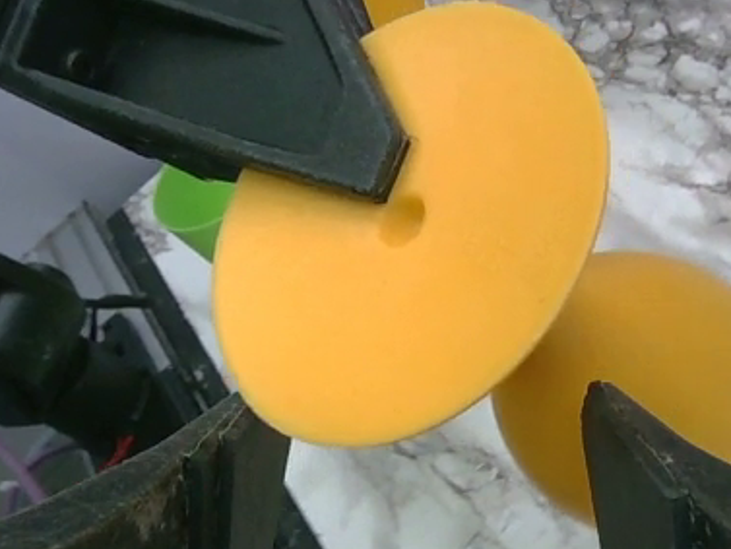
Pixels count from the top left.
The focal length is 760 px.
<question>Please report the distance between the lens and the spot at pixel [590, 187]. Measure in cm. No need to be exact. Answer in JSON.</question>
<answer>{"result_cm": 10}</answer>
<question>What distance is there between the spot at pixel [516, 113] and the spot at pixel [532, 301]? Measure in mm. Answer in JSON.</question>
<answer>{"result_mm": 30}</answer>
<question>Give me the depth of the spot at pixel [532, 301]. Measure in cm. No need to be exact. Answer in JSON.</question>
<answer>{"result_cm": 10}</answer>
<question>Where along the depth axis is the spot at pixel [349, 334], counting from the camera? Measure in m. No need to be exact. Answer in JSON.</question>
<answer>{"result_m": 0.12}</answer>
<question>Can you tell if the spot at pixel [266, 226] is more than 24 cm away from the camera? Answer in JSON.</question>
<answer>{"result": false}</answer>
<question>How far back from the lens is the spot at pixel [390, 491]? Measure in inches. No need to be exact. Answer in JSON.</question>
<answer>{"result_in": 17}</answer>
